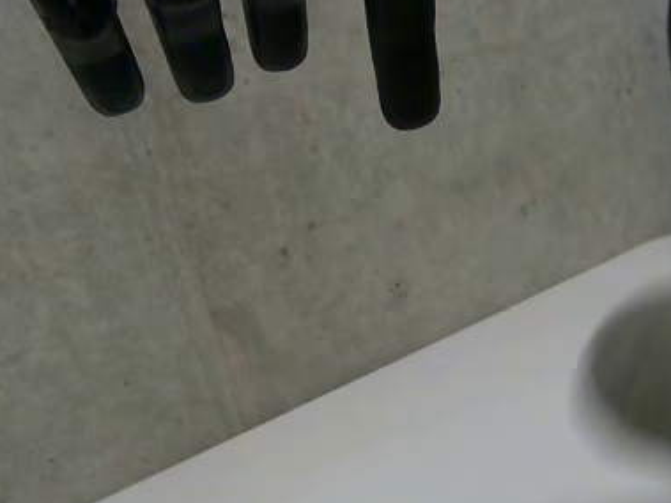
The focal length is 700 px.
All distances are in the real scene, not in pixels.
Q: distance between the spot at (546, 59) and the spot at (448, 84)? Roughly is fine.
about 156 millimetres
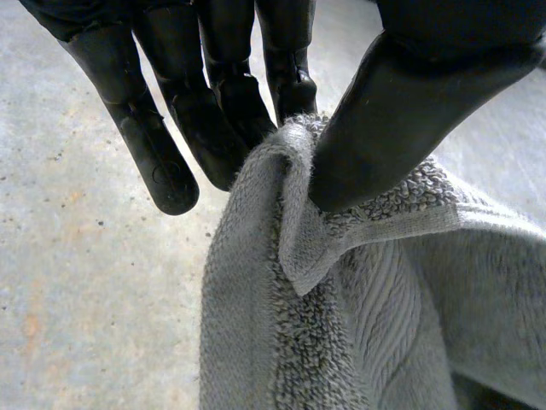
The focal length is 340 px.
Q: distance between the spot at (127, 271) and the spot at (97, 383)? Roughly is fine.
about 159 millimetres
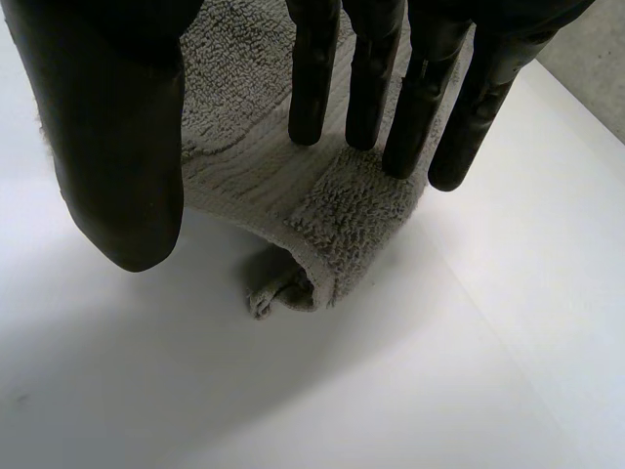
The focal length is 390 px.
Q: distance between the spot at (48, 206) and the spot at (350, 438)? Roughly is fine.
about 209 millimetres
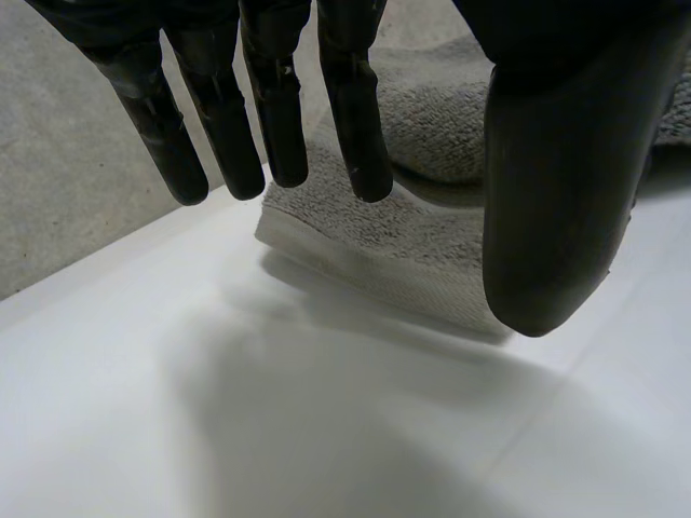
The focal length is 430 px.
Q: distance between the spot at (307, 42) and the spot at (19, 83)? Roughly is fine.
about 370 millimetres
